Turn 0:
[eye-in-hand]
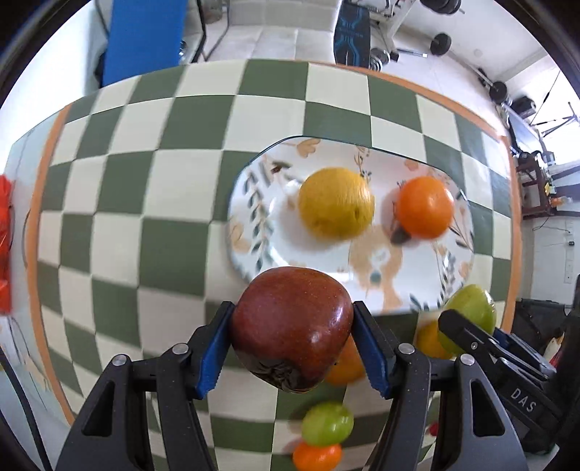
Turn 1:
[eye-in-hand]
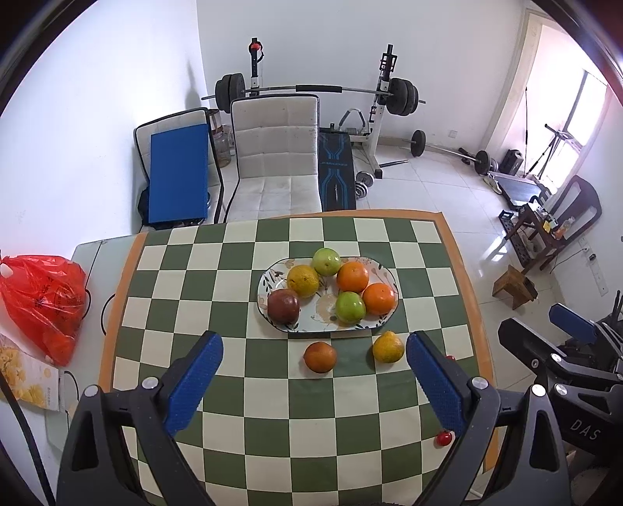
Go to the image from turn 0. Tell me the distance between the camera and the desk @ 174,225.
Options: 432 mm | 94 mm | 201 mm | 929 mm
201 mm
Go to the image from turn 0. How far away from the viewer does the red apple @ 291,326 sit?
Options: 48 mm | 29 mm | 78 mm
78 mm
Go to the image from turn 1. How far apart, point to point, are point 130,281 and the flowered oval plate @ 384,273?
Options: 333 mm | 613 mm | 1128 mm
613 mm
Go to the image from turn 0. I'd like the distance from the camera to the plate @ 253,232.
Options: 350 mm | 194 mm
194 mm
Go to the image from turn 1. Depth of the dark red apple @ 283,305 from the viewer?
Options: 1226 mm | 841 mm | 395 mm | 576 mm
395 mm
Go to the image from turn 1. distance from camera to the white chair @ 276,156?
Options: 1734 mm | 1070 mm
1070 mm
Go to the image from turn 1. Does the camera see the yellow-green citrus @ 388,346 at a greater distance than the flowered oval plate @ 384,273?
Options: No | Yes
No
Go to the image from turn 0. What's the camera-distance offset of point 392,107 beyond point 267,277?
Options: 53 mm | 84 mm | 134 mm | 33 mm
134 mm
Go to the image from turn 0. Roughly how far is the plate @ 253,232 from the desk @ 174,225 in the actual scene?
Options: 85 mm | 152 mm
85 mm
